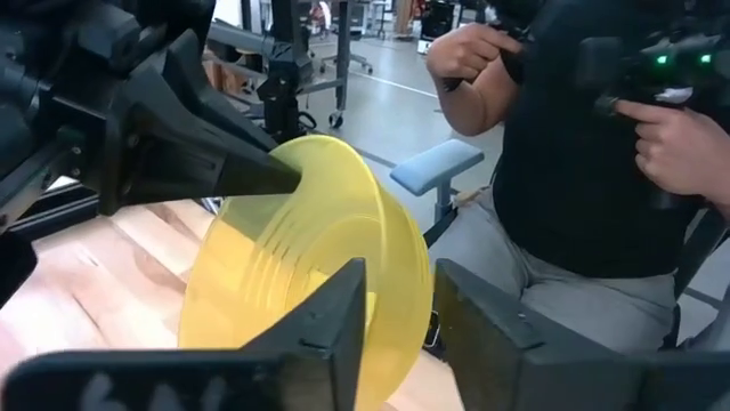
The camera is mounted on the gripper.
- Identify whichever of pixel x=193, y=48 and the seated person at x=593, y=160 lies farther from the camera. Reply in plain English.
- The seated person at x=593, y=160 lies farther out.
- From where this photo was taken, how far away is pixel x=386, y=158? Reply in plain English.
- 254.6 centimeters.
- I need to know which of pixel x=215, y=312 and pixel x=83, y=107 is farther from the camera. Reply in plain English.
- Pixel x=215, y=312 lies farther out.
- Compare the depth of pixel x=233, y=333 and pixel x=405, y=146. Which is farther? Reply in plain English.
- Pixel x=405, y=146, I'd say.
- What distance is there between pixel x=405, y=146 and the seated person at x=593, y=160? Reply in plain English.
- Estimated: 219.2 centimeters.
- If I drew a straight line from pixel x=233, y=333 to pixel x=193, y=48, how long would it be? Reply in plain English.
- It's about 13.3 centimeters.
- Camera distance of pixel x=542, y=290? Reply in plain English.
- About 70.0 centimeters.
